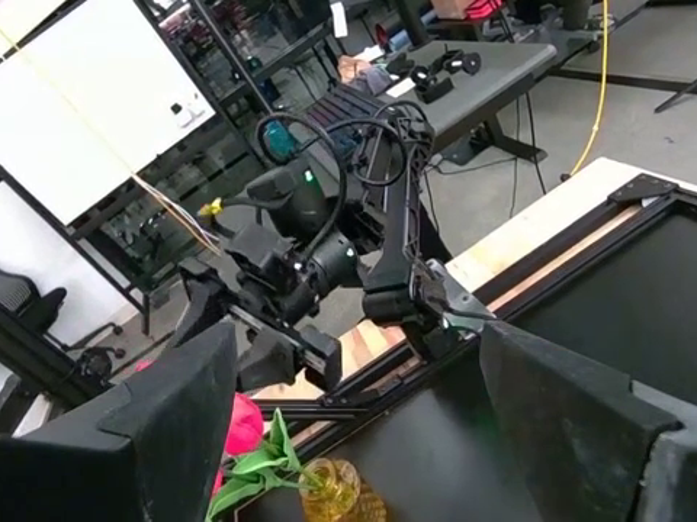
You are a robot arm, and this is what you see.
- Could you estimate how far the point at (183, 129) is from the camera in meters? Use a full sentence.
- The estimated depth of the point at (183, 129) from the camera is 3.18 meters.
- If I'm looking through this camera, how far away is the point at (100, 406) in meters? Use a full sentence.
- The distance from the camera to the point at (100, 406) is 0.06 meters.
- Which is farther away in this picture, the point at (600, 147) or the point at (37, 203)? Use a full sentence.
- Of the point at (600, 147) and the point at (37, 203), the one farther from the camera is the point at (37, 203).
